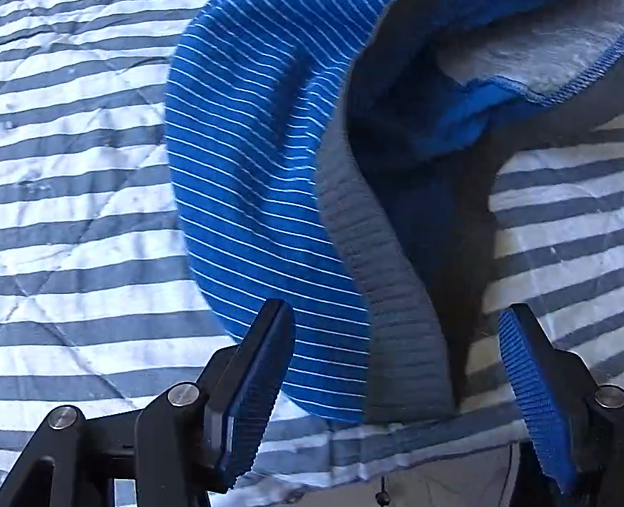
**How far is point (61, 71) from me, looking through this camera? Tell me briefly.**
Point (61, 71) sits 193 millimetres from the camera.

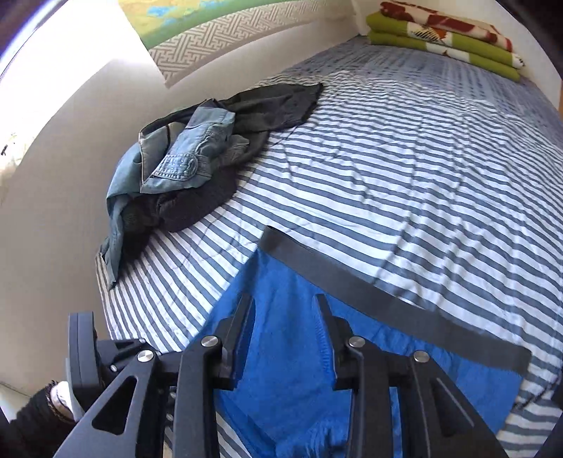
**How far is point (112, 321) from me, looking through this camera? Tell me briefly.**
Point (112, 321) sits 333 millimetres from the camera.

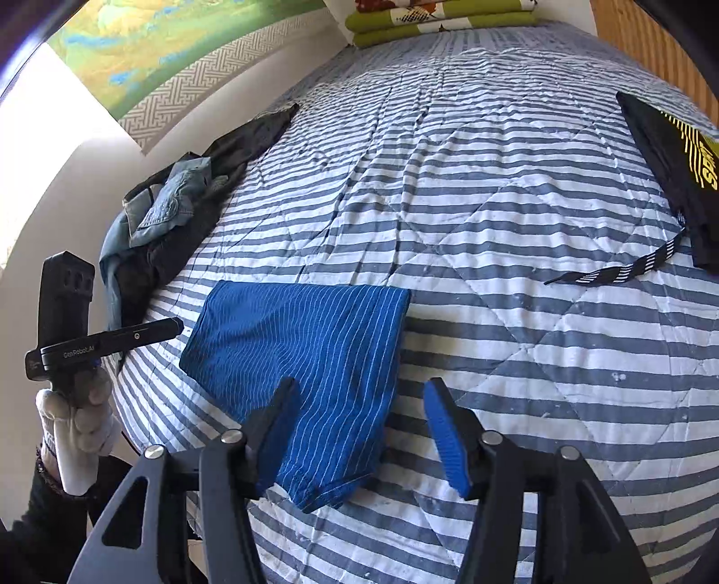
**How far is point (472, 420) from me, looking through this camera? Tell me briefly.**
Point (472, 420) sits 88 millimetres from the camera.

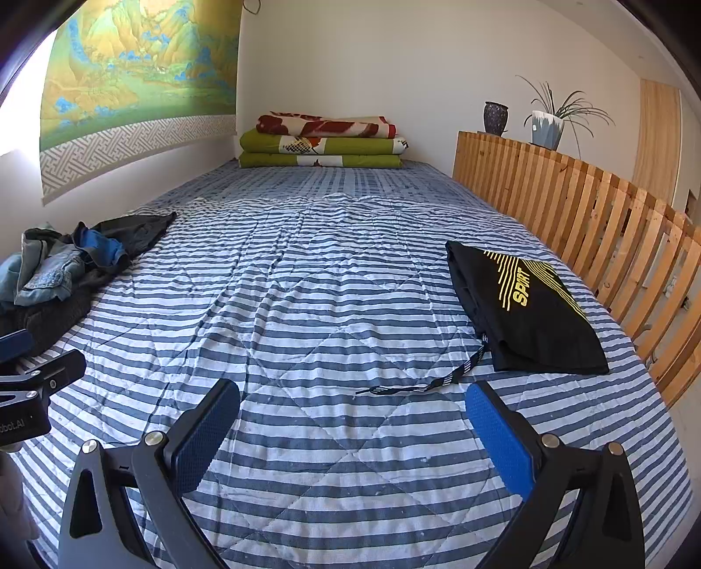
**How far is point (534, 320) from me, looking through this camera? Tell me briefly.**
Point (534, 320) sits 299 millimetres from the camera.

